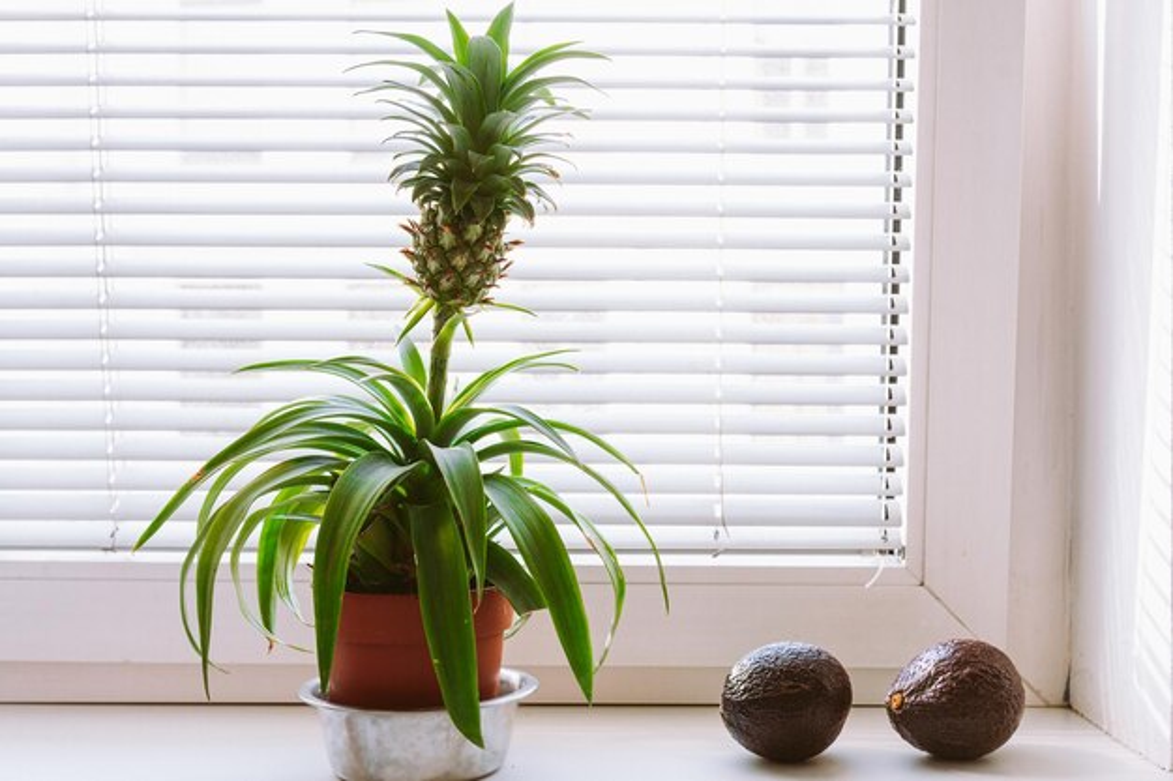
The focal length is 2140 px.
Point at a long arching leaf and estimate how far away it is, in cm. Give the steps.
Location: (341, 544)
Endpoints: (323, 690), (371, 454)
Size in the image = sqrt((371 - 323)^2 + (690 - 454)^2) = 241 px
Physical size ≈ 15.0 cm
Depth = focal length * physical size / size in the image = 2140 * 15.0 / 241 = 133.2 cm
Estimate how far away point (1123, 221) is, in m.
1.542
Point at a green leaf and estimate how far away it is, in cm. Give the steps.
Location: (446, 613)
Endpoints: (430, 504), (473, 742)
Size in the image = sqrt((473 - 430)^2 + (742 - 504)^2) = 242 px
Physical size ≈ 15.1 cm
Depth = focal length * physical size / size in the image = 2140 * 15.1 / 242 = 133.5 cm
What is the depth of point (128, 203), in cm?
162.9
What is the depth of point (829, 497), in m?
1.669
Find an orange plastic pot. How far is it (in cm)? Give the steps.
Location: (403, 652)
Endpoints: (334, 663), (503, 637)
Size in the image = sqrt((503 - 334)^2 + (663 - 637)^2) = 171 px
Physical size ≈ 11.3 cm
Depth = focal length * physical size / size in the image = 2140 * 11.3 / 171 = 141.4 cm
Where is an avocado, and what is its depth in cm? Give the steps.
Location: (958, 699)
Endpoints: (889, 712), (1022, 688)
Size in the image = sqrt((1022 - 889)^2 + (712 - 688)^2) = 135 px
Physical size ≈ 9.2 cm
Depth = focal length * physical size / size in the image = 2140 * 9.2 / 135 = 145.8 cm
